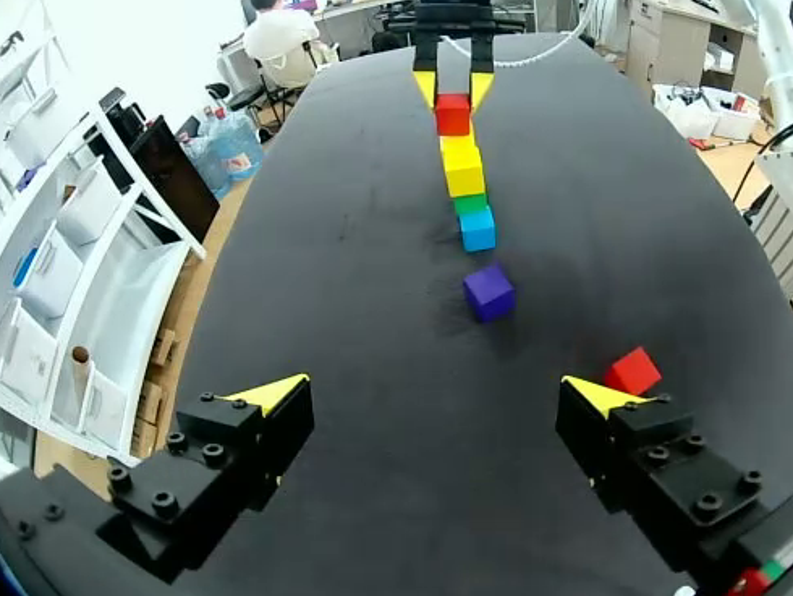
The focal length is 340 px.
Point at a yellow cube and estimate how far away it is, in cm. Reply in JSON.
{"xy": [462, 161], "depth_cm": 27.7}
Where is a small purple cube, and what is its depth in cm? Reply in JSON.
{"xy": [487, 289], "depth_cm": 26.8}
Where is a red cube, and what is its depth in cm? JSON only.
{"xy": [452, 104], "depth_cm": 28.1}
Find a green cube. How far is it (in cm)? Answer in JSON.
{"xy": [466, 204], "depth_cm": 31.0}
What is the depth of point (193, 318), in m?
1.30
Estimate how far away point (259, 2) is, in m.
1.36
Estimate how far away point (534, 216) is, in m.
0.35
